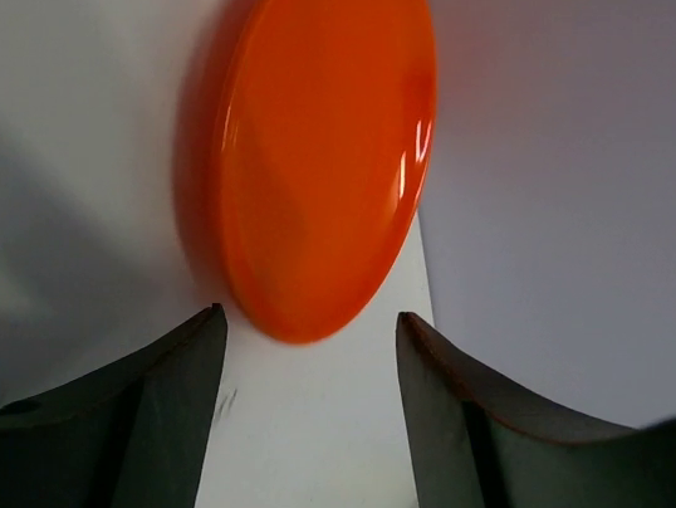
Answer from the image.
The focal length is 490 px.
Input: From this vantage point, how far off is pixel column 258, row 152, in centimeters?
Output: 15.3 centimeters
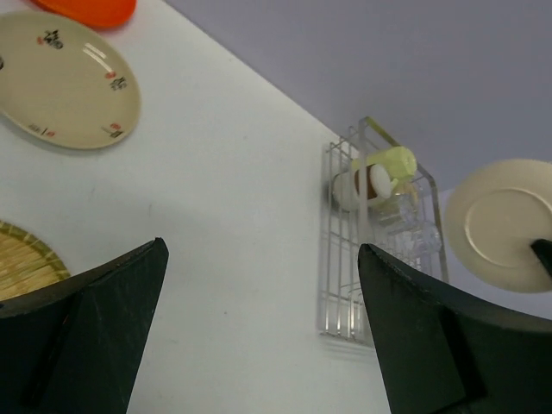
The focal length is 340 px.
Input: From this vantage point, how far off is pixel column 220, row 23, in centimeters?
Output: 51.8 centimeters
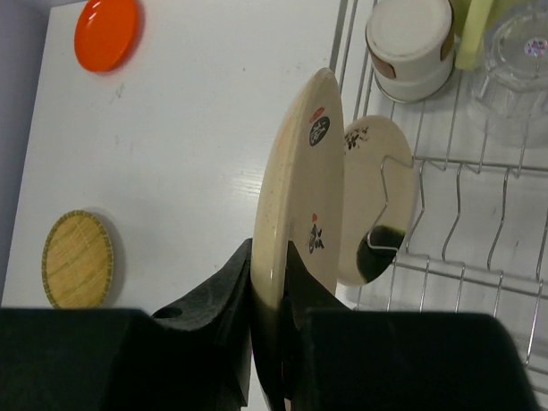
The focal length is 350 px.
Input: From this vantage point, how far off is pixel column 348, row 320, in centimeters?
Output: 3.3 centimeters
